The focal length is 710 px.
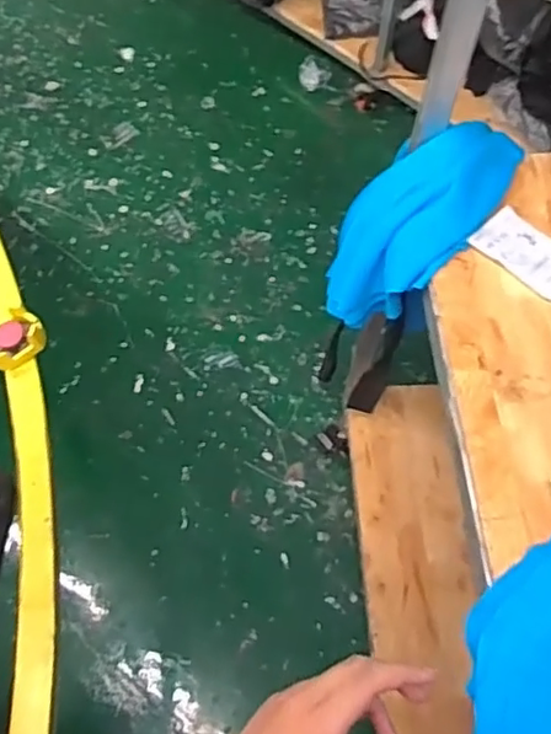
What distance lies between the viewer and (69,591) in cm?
137.8

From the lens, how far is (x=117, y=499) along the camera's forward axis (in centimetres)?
151.3

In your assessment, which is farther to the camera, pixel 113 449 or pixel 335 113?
pixel 335 113

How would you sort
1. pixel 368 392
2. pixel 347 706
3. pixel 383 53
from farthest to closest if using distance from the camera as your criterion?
pixel 383 53 > pixel 368 392 > pixel 347 706

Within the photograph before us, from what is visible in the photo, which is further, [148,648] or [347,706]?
[148,648]

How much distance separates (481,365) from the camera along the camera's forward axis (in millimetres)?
746

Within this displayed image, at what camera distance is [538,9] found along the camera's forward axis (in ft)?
5.686

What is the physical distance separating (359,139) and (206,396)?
94.6cm

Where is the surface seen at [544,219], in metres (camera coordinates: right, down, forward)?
(0.317, -0.175, 0.841)

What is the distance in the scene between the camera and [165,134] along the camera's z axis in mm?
1983

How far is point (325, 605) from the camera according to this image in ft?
4.651

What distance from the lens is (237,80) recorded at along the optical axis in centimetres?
209.5

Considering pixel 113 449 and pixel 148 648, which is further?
pixel 113 449

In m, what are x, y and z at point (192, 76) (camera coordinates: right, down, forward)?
(-0.255, -0.895, 2.106)

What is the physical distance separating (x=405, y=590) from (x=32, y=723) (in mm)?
748

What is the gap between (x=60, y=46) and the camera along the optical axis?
7.206 feet

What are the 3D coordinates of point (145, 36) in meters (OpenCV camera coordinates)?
(-0.422, -1.078, 2.208)

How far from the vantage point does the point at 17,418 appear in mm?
863

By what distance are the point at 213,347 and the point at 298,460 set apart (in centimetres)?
33.7

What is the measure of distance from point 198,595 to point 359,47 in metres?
1.604

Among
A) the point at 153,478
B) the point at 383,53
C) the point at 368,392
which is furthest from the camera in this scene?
the point at 383,53

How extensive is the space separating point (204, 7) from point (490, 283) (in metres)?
1.844

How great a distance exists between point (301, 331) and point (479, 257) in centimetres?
90.5
